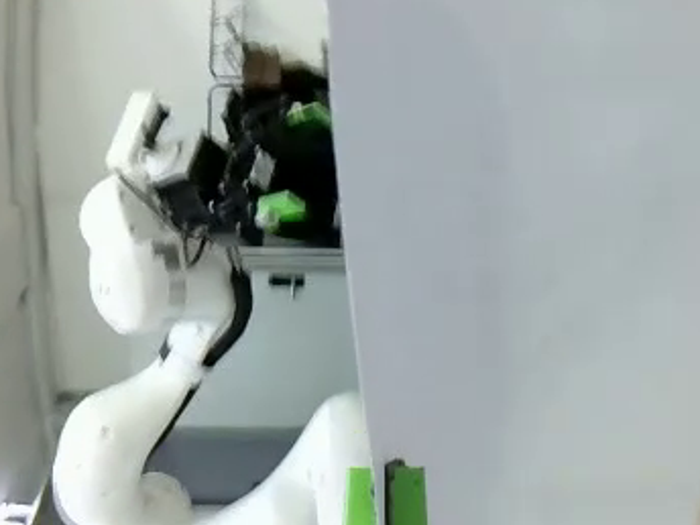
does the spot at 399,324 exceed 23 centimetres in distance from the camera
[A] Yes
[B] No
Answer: B
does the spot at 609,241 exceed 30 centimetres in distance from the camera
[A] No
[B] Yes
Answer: A
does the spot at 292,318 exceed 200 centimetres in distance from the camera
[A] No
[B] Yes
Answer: B
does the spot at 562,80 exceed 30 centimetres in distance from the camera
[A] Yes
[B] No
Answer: B
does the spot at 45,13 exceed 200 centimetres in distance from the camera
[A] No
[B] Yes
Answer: B
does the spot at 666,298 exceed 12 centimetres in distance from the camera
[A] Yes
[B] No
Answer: A
